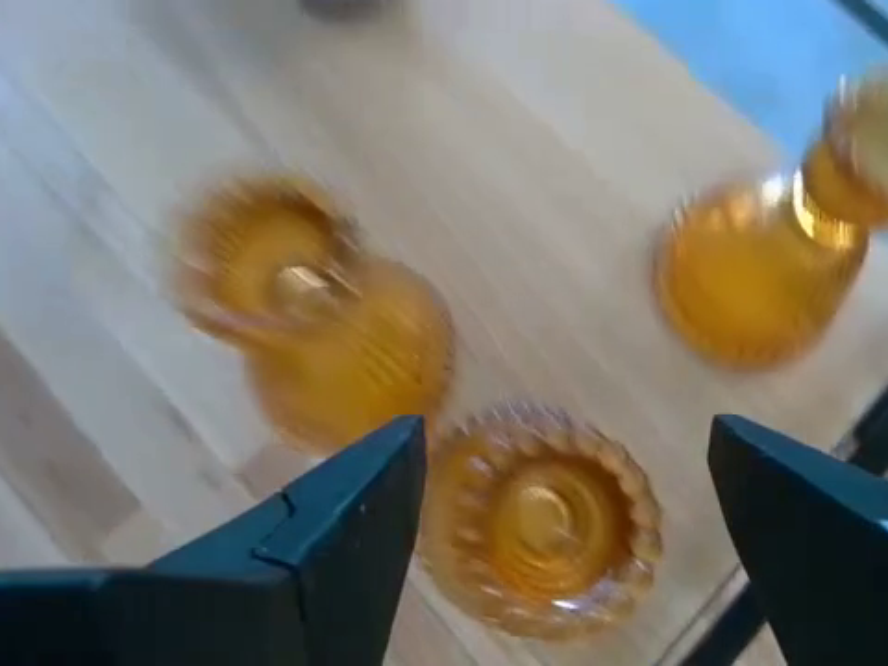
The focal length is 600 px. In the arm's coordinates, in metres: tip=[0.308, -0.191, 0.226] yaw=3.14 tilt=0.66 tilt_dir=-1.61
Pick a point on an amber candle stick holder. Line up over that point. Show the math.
Amber candle stick holder: pixel (541, 544)
Where the gripper would land: (551, 467)
Gap right in the image ≈ -0.003 m
Gap up in the image ≈ -0.022 m
Image right, in the arm's axes = (cos(yaw), sin(yaw)) = (cos(3.14), sin(3.14)) = (-1.000, 0.002)
Image up, in the arm's axes = (-sin(yaw), cos(yaw)) = (-0.002, -1.000)
Move = gap right × image right + gap up × image up = -0.003 × (-1.000, 0.002) + (-0.022) × (-0.002, -1.000) = (0.003, 0.022) m
Goal = tip + move = (0.308, -0.191) + (0.003, 0.022) = (0.311, -0.169) m
Length of the move = √(0.003² + 0.022²) = 0.022 m
Lined up already (within 0.02 m)? 0.022 ≥ 0.02, so no
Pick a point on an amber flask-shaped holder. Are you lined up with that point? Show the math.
Amber flask-shaped holder: pixel (763, 246)
Where the gripper would land: (551, 467)
Gap right in the image ≈ 0.064 m
Gap up in the image ≈ 0.065 m
Image right, in the arm's axes = (cos(yaw), sin(yaw)) = (cos(3.14), sin(3.14)) = (-1.000, 0.002)
Image up, in the arm's axes = (-sin(yaw), cos(yaw)) = (-0.002, -1.000)
Move = gap right × image right + gap up × image up = 0.064 × (-1.000, 0.002) + 0.065 × (-0.002, -1.000) = (-0.064, -0.065) m
Goal = tip + move = (0.308, -0.191) + (-0.064, -0.065) = (0.244, -0.256) m
Length of the move = √((-0.064)² + (-0.065)²) = 0.091 m
Lined up (within 0.02 m)? 0.091 ≥ 0.02, so no
